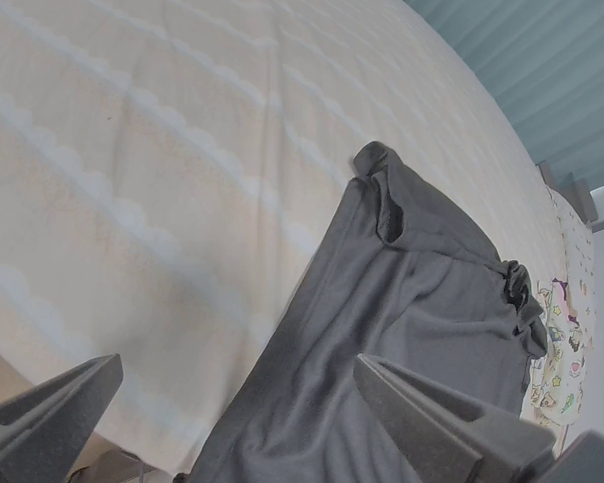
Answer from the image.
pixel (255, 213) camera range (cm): 17
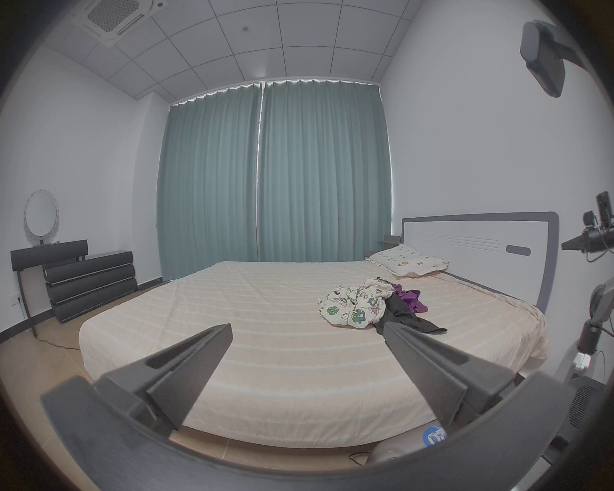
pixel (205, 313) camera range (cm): 61
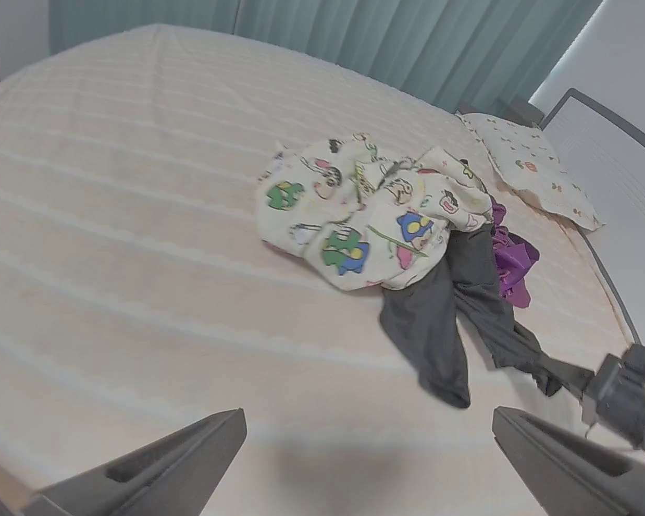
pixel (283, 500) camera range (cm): 16
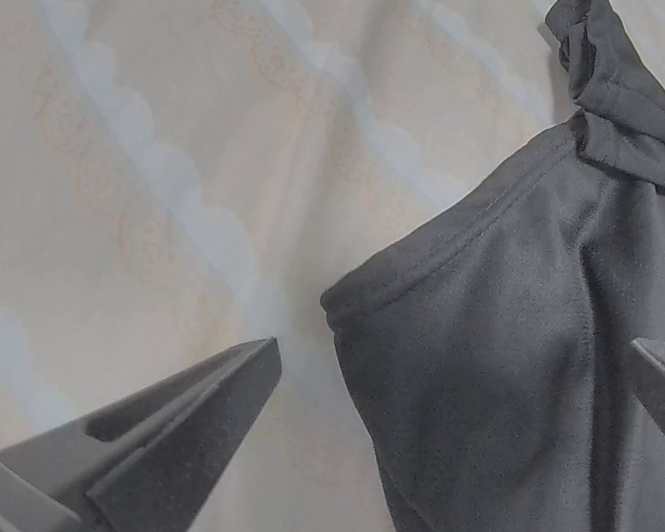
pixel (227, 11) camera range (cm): 13
